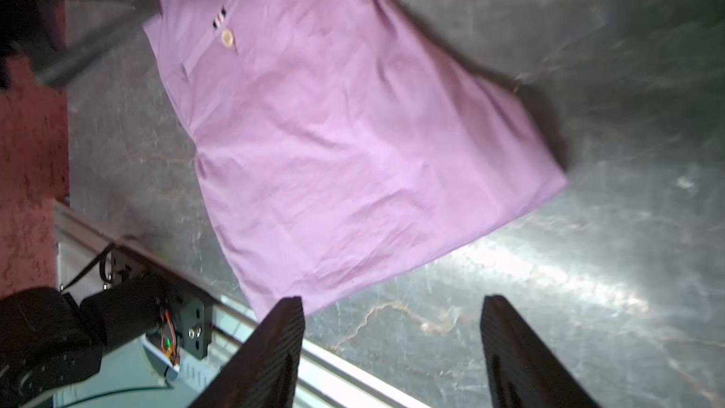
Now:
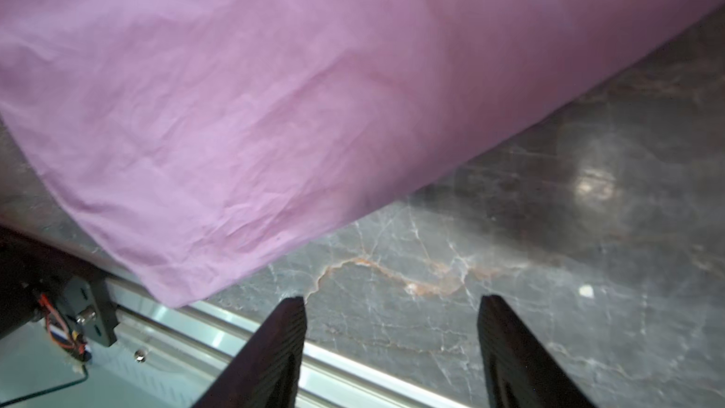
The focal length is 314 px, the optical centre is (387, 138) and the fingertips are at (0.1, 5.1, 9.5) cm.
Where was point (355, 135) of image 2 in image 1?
[402, 229]
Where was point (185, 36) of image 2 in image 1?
[322, 167]
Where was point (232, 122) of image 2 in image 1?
[338, 212]
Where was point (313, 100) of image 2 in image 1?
[382, 208]
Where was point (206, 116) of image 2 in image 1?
[323, 207]
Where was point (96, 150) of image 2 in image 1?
[252, 217]
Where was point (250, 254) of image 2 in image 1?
[332, 291]
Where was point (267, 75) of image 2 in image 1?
[361, 192]
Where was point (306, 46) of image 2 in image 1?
[382, 183]
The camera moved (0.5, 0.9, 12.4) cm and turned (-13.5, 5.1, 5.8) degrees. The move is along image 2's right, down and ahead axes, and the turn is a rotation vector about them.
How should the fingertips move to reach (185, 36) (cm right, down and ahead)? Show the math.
Same point in image 1: (322, 167)
Lens distortion: small
Without the rotation = (322, 167) rotated by (13.5, -5.1, -5.8) degrees = (291, 101)
Disparity in x = 291 - 185 = 106 px
Pixels from centre = 291 - 387 = -96 px
Depth = (focal length * move right - pixels from centre * move ahead) / disparity = (314 * 0.5 - (-96) * 12.4) / 106 = (157 - (-1190.4)) / 106 = 1347.4 / 106 = 12.7 cm
Right of the camera ≈ -8.2 cm
Down from the camera ≈ -3.9 cm
From the fingertips = (right, down, depth) - fingertips = (-8.2, -3.9, 12.7) - (0.1, 5.1, 9.5) = (-8.3, -9.0, 3.2) cm
Between the fingers? no
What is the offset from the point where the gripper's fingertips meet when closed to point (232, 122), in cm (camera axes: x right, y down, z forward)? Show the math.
Same point in image 1: (338, 212)
Lens distortion: small
Without the rotation = (338, 212) rotated by (13.5, -5.1, -5.8) degrees = (315, 143)
Disparity in x = 315 - 232 = 83 px
Pixels from centre = 315 - 387 = -72 px
Depth = (focal length * move right - pixels from centre * move ahead) / disparity = (314 * 0.5 - (-72) * 12.4) / 83 = (157 - (-892.8)) / 83 = 1049.8 / 83 = 12.6 cm
Right of the camera = (x - centre x) * depth / focal length = (232 - 387) * 12.6 / 314 = -6.2 cm
Down from the camera = (y - centre y) * depth / focal length = (122 - 138) * 12.6 / 314 = -0.6 cm
From the fingertips = (right, down, depth) - fingertips = (-6.2, -0.6, 12.6) - (0.1, 5.1, 9.5) = (-6.3, -5.7, 3.1) cm
Between the fingers? no
